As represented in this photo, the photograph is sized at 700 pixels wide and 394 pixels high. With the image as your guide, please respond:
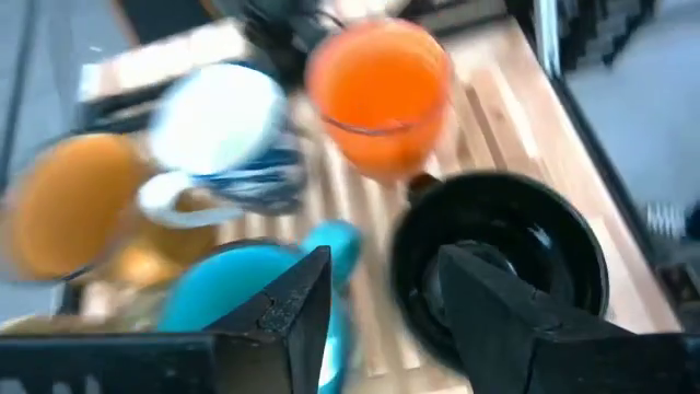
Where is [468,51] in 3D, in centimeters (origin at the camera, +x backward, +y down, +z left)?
(-35.4, -14.9, -11.6)

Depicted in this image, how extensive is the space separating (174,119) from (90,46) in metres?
2.61

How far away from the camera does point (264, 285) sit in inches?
7.61

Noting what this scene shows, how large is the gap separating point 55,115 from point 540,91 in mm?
2529

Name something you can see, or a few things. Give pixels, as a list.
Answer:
- black mug (498, 263)

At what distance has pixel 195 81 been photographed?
221mm

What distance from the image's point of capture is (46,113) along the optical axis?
2.00 meters

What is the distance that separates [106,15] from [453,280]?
291.7 centimetres

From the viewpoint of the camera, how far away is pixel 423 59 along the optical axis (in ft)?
0.66

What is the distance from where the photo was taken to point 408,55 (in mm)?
205

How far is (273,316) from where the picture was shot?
6.3cm

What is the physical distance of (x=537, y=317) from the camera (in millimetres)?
63

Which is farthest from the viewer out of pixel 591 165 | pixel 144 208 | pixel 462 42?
pixel 462 42

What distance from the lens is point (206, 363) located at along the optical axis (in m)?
0.04

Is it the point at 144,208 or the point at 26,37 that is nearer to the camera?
the point at 144,208

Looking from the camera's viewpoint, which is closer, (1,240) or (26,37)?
(1,240)

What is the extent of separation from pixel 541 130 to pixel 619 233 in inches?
3.90

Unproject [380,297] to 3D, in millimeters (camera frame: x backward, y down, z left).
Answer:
(-262, 72, -20)
